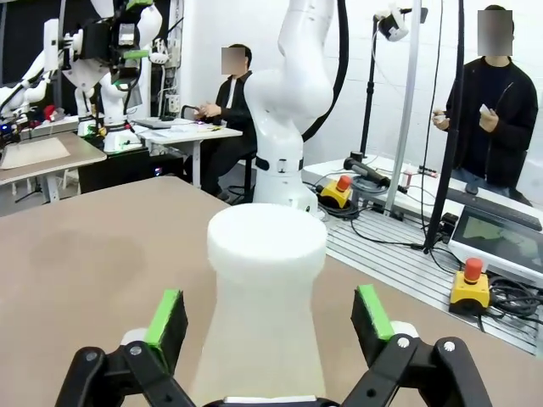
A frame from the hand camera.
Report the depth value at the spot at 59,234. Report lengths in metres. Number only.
0.431
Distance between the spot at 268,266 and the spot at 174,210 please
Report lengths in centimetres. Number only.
47.3
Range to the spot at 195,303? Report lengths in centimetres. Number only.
32.4
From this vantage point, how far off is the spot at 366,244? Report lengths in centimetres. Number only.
74.9
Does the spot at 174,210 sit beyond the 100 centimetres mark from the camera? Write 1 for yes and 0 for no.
0
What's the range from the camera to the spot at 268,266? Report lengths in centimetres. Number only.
10.8
